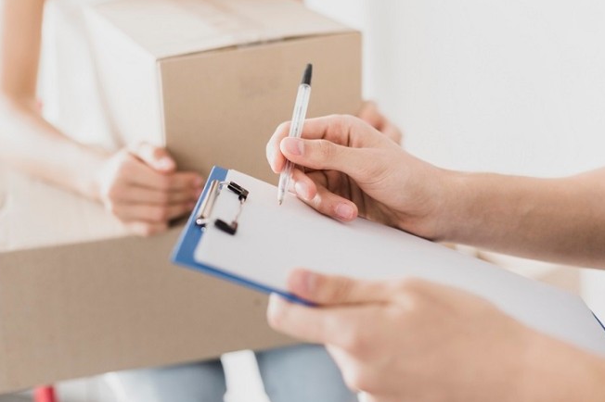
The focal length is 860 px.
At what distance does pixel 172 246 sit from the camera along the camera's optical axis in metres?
0.99

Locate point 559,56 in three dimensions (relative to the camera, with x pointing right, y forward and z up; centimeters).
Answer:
(34, 112, 19)

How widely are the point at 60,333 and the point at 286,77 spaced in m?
0.39

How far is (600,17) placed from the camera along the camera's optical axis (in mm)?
1050

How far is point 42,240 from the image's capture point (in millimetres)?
939

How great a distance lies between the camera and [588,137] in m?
1.11

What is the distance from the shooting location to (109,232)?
96cm

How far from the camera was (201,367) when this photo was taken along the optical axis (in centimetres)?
106

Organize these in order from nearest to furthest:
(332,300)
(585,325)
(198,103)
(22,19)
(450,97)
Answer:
1. (332,300)
2. (585,325)
3. (198,103)
4. (22,19)
5. (450,97)

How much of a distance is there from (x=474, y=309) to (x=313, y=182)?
0.24 metres

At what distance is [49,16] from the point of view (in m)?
1.25

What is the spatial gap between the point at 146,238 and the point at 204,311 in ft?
0.38

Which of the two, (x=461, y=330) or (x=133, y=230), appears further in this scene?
(x=133, y=230)

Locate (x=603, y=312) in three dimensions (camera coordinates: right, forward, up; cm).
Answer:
(41, 115, -15)

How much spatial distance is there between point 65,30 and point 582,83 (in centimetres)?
71

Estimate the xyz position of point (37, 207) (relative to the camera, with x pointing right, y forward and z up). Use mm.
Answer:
(-312, 1008, -8)

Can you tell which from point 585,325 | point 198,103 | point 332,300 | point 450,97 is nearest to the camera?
point 332,300

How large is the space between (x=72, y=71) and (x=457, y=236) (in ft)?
2.23

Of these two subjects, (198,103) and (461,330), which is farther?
(198,103)

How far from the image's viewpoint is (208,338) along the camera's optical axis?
1025mm

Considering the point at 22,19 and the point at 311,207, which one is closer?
the point at 311,207

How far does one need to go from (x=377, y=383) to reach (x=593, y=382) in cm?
13

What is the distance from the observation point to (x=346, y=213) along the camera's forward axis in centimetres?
71
